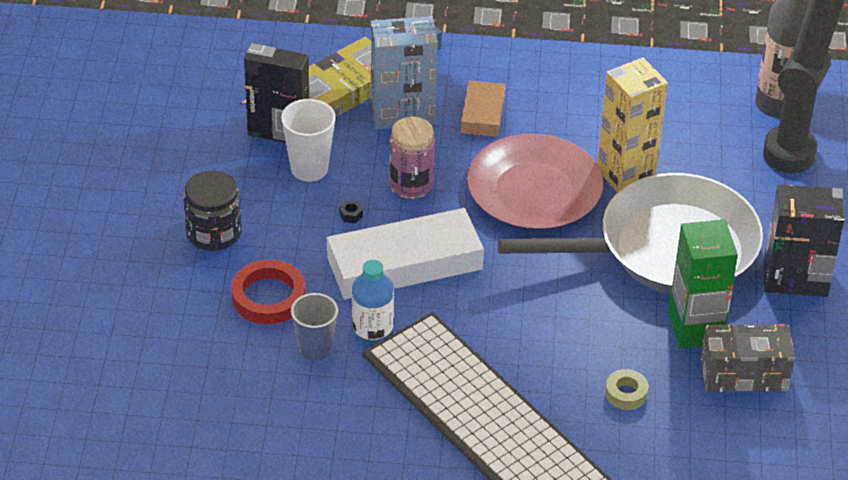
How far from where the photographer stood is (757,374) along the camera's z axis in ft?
10.568

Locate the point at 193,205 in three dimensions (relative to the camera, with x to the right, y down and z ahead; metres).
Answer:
(-0.342, -0.051, 3.362)

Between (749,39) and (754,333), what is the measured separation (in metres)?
2.127

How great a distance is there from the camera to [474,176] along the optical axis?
3.518 metres

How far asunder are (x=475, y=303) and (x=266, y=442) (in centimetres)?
40.1

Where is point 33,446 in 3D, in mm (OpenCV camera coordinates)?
(-543, 287, 3151)

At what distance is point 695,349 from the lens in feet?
10.833

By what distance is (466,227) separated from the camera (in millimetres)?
3404

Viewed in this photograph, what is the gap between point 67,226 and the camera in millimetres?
3452

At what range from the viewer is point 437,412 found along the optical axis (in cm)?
318.6

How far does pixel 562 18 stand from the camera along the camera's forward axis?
5.289 meters

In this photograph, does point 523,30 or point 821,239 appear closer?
point 821,239

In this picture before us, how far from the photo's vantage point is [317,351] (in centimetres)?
325.3

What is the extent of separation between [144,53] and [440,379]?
0.865 meters

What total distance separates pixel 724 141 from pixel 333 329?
77.0cm

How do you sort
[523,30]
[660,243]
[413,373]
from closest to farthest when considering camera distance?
[413,373] < [660,243] < [523,30]

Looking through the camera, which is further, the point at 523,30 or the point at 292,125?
the point at 523,30
